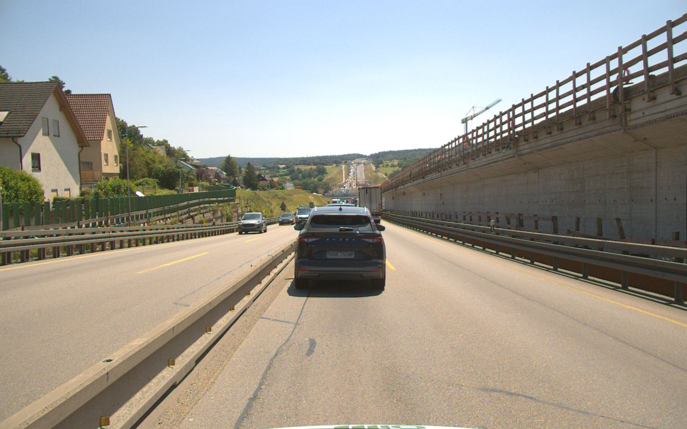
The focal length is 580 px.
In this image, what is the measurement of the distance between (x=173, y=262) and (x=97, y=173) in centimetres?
4482

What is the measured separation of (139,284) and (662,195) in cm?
1462

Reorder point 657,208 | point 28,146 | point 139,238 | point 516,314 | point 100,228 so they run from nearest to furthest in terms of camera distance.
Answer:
point 516,314, point 657,208, point 100,228, point 139,238, point 28,146

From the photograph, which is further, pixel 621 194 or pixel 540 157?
pixel 540 157

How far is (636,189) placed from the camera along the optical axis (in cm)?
1850

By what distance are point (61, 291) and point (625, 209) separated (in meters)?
16.9

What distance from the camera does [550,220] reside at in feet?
85.1

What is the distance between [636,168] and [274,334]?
15342 mm

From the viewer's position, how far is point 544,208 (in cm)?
2669

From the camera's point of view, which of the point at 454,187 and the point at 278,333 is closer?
the point at 278,333

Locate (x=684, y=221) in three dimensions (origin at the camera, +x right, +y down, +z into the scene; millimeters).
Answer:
(9323, 281, 16075)

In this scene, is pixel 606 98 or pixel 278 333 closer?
pixel 278 333

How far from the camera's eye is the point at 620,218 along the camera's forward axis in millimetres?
19580

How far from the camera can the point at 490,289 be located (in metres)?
11.6

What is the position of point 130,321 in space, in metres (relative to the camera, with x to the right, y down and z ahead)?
(-3.13, 1.50, 8.26)

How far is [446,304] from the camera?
31.6ft

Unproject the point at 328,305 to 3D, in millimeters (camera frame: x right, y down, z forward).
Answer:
(-336, 1474, 9481)

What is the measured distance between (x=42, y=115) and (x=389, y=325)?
46010 mm

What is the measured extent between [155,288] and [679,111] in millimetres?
13110

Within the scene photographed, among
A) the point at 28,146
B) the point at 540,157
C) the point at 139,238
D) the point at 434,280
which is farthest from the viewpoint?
the point at 28,146

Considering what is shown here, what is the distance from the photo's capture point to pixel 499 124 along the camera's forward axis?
2929 centimetres

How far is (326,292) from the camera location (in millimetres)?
10823

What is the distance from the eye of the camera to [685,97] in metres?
14.2
